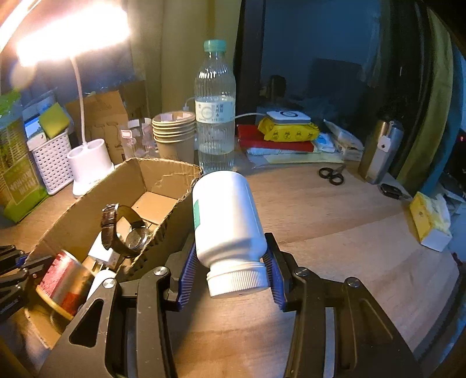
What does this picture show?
It shows a robot gripper holding a white bottle over a cluttered wooden table, next to an open cardboard box of items.
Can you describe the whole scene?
A black gripper holds a white bottle upside down above a wooden table. To the left is an open cardboard box with a roll of tape and other items in it, and behind it are a lit lamp, a stack of paper cups and a clear bottle with a teal cap. Scissors and other small items lie further back, near a dark window with curtains.
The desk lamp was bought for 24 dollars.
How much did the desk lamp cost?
The desk lamp cost 24 dollars.
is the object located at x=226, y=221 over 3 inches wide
no
